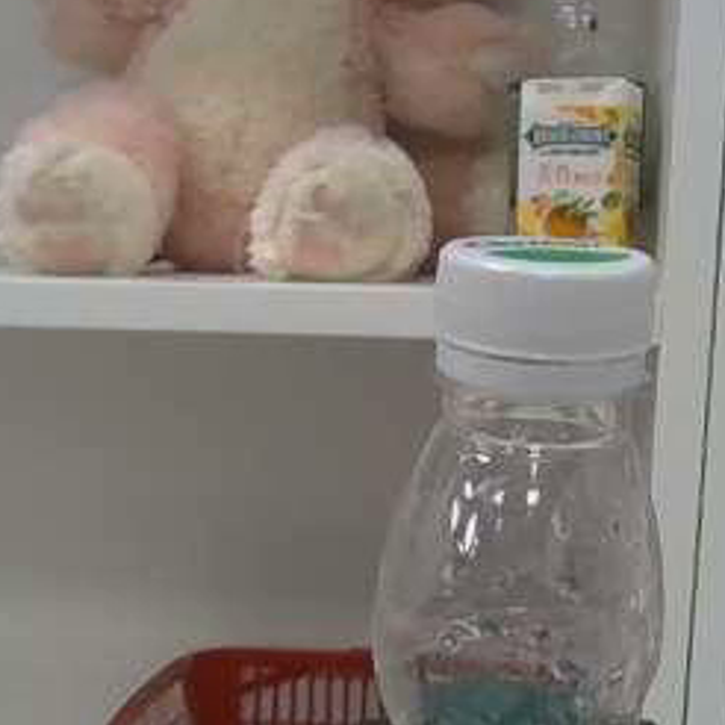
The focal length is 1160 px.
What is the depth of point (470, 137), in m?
0.547
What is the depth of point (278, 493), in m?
0.690
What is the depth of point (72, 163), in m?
0.448
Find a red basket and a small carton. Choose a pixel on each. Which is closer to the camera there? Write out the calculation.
Red basket: at (184, 720), depth: about 66.7 cm
Small carton: at (579, 125), depth: about 43.3 cm
Comparison: 43.3 < 66.7
Answer: small carton
